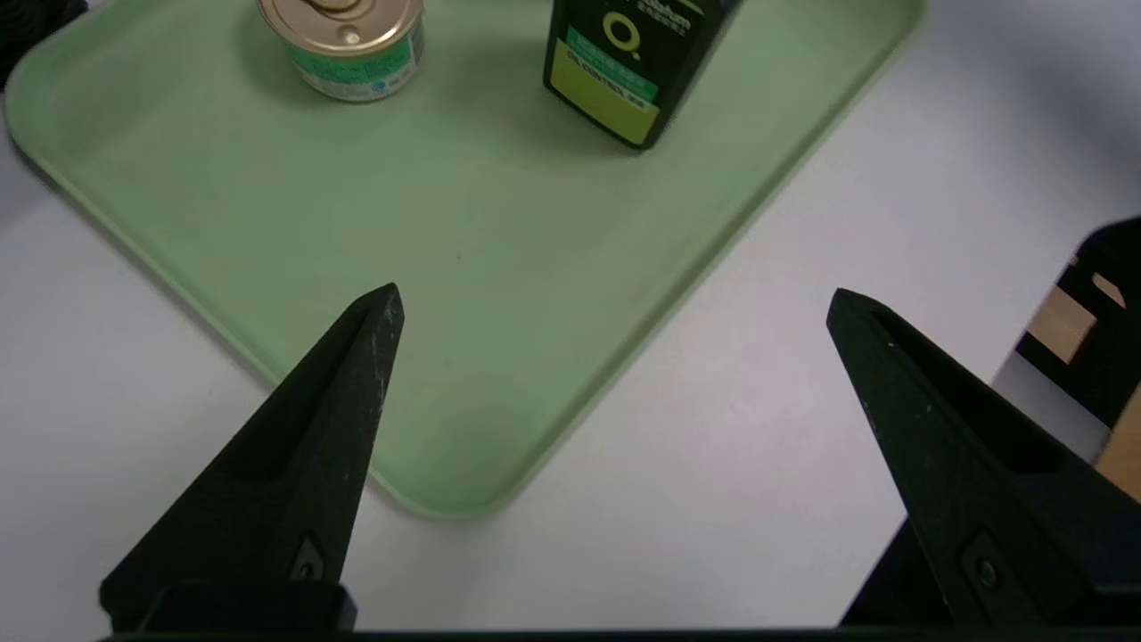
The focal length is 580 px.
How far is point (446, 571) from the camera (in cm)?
22.8
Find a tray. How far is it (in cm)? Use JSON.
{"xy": [287, 197], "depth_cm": 24.9}
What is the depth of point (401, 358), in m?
0.242
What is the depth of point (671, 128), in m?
0.285
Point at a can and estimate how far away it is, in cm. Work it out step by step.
Position in the image: (354, 38)
Opposite edges: (288, 50), (422, 50)
Apparent size = 422 - 288 = 134 px
Physical size ≈ 5.5 cm
Depth = focal length * physical size / apparent size = 580 * 5.5 / 134 = 23.8 cm
